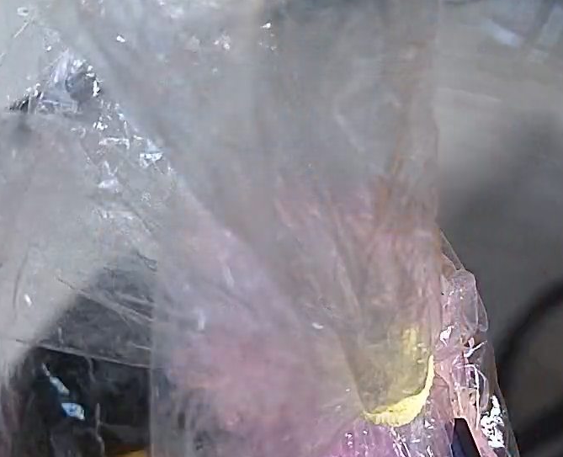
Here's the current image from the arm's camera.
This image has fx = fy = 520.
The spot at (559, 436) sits 45.1 cm from the camera.
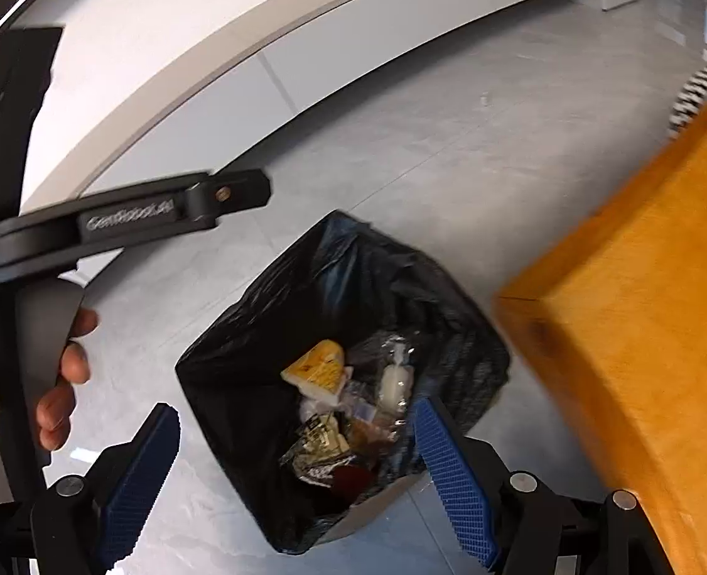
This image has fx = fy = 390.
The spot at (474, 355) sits 33.4 cm from the camera.
